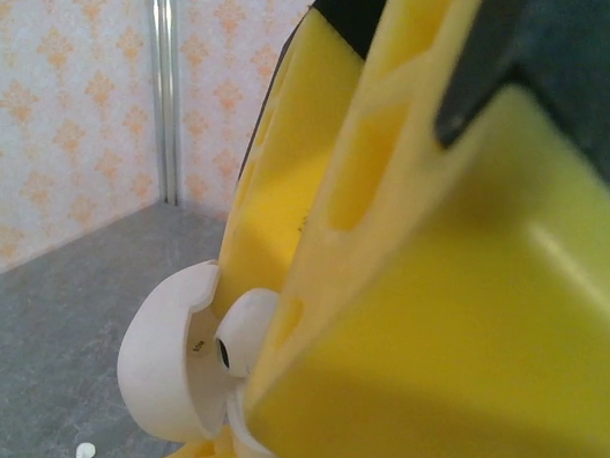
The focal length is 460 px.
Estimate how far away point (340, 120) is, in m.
0.090
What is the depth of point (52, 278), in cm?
65.7
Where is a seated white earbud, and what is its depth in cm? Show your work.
Location: (243, 329)
Opposite edges: (227, 371), (258, 288)
Apparent span = √((258 - 227)² + (371 - 288)²) = 89 px
True span ≈ 1.6 cm
Depth = focal length · true span / apparent span = 460 · 1.6 / 89 = 8.3 cm
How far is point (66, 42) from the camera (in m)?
0.649
